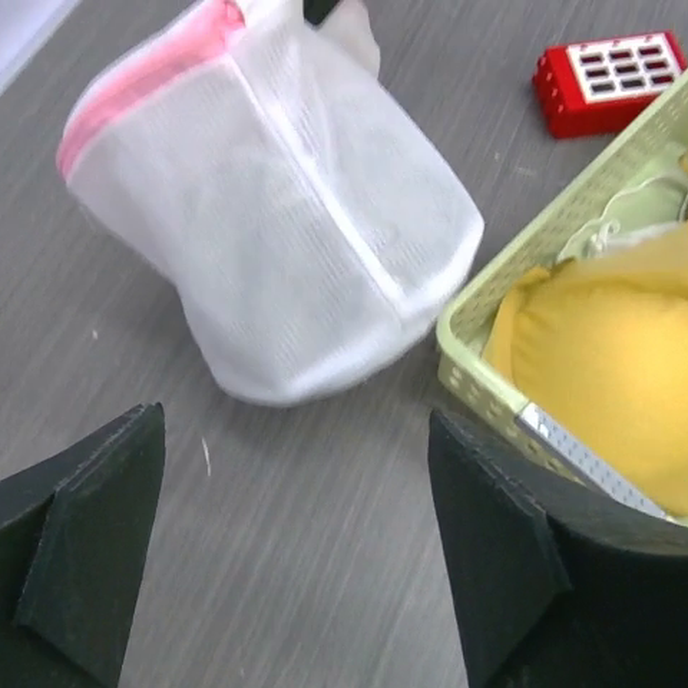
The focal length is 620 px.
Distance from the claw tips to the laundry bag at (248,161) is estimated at 12.3 centimetres.
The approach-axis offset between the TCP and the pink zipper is 13.3 centimetres.
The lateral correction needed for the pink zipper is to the left.
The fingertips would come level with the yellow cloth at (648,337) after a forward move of 14.9 centimetres.
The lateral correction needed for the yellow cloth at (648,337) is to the right.
